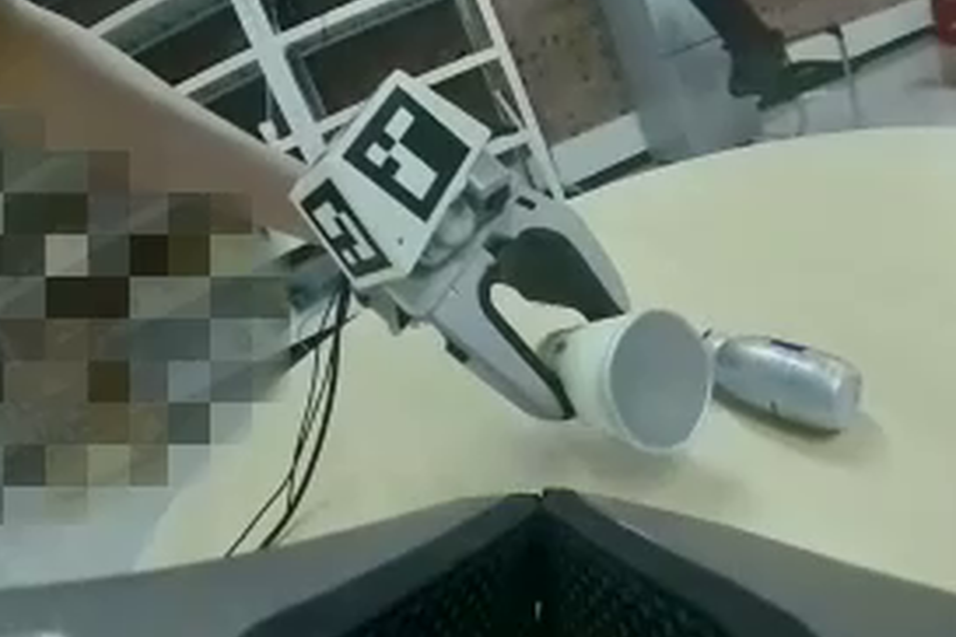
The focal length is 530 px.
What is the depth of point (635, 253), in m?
0.551
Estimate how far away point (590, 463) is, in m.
0.315
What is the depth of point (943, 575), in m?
0.173
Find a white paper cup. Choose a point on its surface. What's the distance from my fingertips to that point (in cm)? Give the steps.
Where the fingertips would meet: at (517, 498), depth ≈ 10.7 cm
White paper cup: at (635, 372), depth ≈ 27.4 cm
Ahead = object depth − fingertip depth = 27.4 − 10.7 = 16.7 cm
Right of the fingertips ≈ 5.2 cm
Down from the fingertips ≈ 1.3 cm
Total distance = √(ahead² + right² + down²) = √(16.7² + 5.2² + 1.3²) = 17.5 cm
